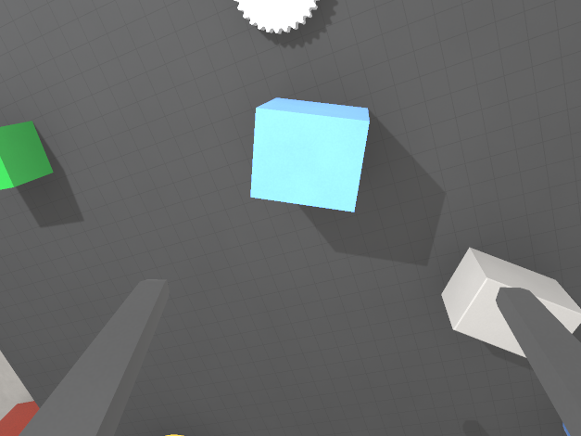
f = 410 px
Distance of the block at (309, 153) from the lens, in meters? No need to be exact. Its depth is about 0.19m.
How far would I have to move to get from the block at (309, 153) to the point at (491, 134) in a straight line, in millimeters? The distance is about 103mm.
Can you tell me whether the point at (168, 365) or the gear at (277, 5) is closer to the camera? the gear at (277, 5)
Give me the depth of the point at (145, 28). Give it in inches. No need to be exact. The depth is 9in.
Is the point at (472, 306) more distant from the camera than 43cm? No.
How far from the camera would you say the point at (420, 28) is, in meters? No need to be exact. About 0.21m.
